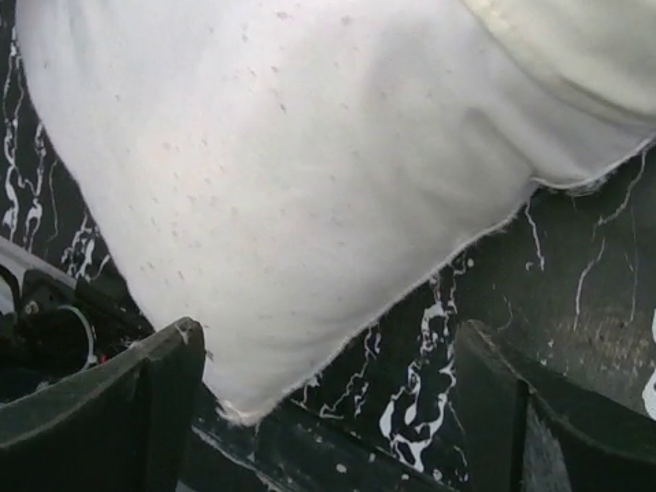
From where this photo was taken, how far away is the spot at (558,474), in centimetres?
About 7.8 centimetres.
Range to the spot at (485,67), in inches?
About 8.2 inches.
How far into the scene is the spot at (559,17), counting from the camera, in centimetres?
About 19.2 centimetres.
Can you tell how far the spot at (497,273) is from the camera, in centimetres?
About 35.2 centimetres.
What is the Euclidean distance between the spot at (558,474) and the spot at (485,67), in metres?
About 0.162 metres.
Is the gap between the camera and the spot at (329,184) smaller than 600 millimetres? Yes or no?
Yes.
